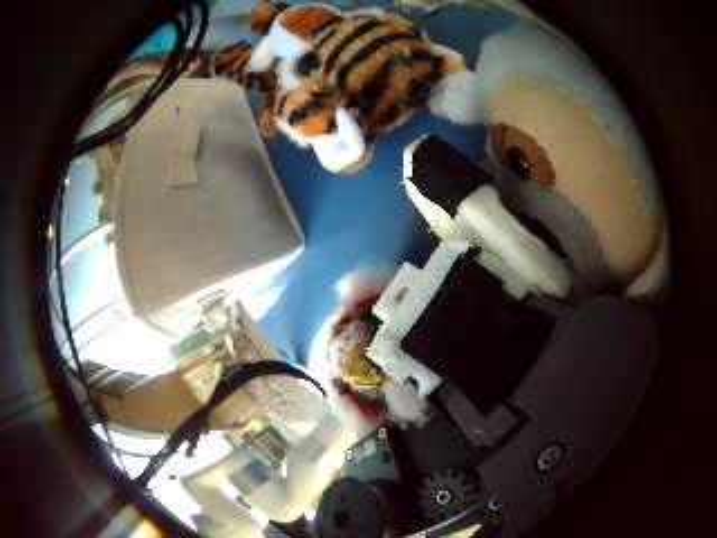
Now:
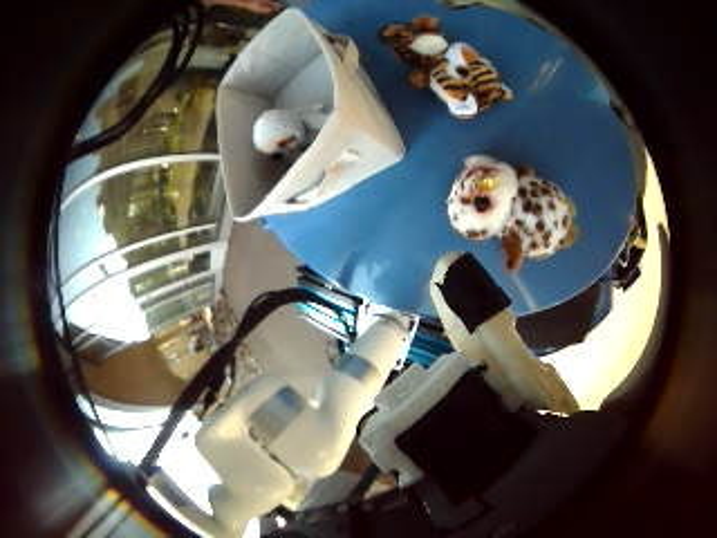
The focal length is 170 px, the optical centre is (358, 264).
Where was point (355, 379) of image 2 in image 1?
[310, 462]
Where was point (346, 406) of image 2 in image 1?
[305, 477]
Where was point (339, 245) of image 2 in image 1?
[286, 331]
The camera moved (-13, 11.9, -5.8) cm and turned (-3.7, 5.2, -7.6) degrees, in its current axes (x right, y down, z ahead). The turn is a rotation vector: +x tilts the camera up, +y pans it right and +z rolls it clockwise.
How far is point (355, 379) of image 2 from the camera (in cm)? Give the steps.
Same point in image 1: (310, 462)
Lens distortion: too large to triangulate
Estimated depth ≈ 23.5 cm
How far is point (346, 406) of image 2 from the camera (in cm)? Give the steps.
Same point in image 1: (305, 477)
Lens distortion: too large to triangulate
Estimated depth ≈ 21.0 cm
